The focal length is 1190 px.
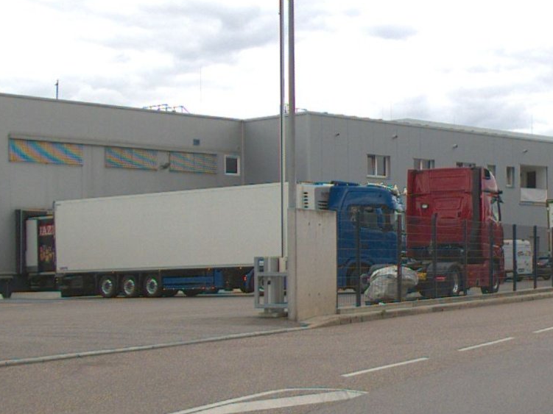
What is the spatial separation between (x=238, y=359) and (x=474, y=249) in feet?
60.4

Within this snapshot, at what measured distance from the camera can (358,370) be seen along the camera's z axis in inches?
620

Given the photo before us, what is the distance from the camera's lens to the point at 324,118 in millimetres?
72135

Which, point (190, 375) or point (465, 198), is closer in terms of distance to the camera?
point (190, 375)

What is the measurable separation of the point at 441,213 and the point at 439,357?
2001 cm

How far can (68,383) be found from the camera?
45.3 ft

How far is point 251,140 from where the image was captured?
2963 inches

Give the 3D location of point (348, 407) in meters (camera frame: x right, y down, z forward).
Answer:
(0.73, 1.95, 12.14)

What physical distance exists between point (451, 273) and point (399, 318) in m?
6.11

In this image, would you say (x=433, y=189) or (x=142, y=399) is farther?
(x=433, y=189)

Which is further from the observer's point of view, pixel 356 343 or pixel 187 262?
pixel 187 262

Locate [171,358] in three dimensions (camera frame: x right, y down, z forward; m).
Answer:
(-1.46, 2.04, 17.05)

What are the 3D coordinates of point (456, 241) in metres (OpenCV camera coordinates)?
(5.64, 1.03, 37.17)

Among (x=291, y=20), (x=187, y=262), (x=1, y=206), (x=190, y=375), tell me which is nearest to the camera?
(x=190, y=375)

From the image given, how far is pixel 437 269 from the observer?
3161 centimetres

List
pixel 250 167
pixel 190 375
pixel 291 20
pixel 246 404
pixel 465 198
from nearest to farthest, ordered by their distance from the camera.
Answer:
1. pixel 246 404
2. pixel 190 375
3. pixel 291 20
4. pixel 465 198
5. pixel 250 167

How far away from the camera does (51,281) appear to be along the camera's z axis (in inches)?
2534

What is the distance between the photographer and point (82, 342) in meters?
18.9

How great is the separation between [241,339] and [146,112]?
5167 centimetres

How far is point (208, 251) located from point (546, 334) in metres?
25.9

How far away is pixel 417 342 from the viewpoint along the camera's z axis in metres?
20.5

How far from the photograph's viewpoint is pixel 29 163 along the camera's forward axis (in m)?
66.1

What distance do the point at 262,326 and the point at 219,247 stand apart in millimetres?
23933
